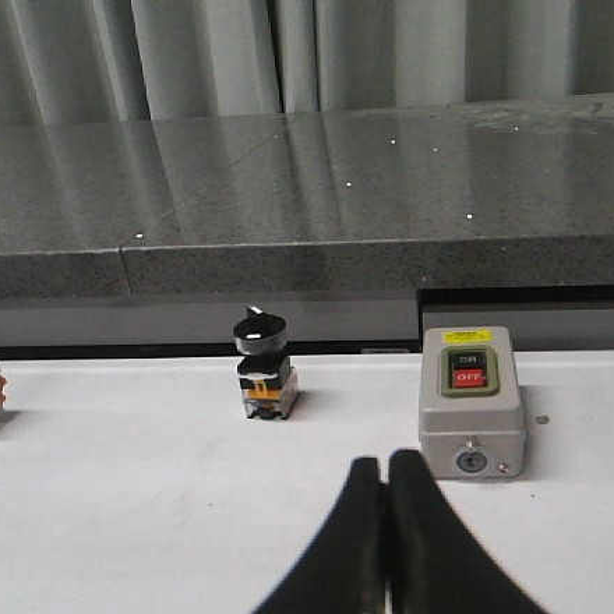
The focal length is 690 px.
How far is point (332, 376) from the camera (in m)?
0.516
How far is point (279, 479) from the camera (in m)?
0.412
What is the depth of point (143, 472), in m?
0.429
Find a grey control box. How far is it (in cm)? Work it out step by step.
Pixel: (473, 431)
Endpoints: (420, 402), (521, 402)
Apparent span = 521 - 420 = 101 px
Actual span ≈ 5.5 cm
Distance = focal length * actual span / apparent span = 690 * 5.5 / 101 = 37.6 cm
